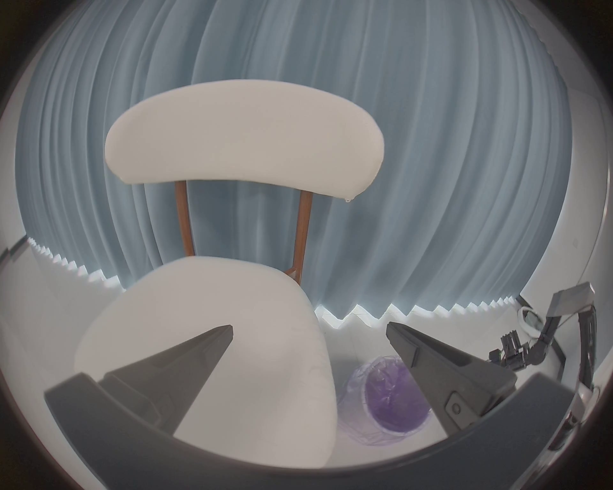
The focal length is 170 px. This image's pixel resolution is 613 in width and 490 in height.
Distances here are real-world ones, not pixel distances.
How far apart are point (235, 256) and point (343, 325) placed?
0.603 metres

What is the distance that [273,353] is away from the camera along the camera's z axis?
0.656ft

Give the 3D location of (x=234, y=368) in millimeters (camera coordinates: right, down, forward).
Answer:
(-93, 158, 172)

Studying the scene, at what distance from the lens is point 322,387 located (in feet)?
0.549

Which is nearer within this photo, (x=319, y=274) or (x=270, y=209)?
(x=270, y=209)

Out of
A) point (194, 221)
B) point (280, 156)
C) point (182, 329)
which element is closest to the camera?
point (182, 329)

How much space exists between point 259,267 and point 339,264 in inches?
15.10

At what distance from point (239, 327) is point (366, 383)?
35.5 centimetres

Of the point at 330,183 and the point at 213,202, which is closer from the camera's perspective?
the point at 330,183

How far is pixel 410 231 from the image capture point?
22.48 inches

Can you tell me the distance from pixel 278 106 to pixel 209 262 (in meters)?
0.343

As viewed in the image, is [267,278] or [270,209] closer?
[267,278]

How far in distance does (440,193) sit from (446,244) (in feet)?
0.913

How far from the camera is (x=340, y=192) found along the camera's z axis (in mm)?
254

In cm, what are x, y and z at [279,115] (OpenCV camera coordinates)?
(-4.4, -20.8, 22.0)

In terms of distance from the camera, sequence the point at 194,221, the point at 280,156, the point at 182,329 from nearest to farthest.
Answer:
the point at 182,329 < the point at 280,156 < the point at 194,221

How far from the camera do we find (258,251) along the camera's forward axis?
0.517m

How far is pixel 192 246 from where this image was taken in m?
0.411

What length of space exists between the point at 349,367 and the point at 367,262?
1.460 ft

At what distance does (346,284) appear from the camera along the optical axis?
2.174 ft

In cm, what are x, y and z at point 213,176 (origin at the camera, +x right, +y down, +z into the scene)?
(-18.8, -14.1, 29.3)

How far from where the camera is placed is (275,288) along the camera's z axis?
0.317m

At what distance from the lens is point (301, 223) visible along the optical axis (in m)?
0.376
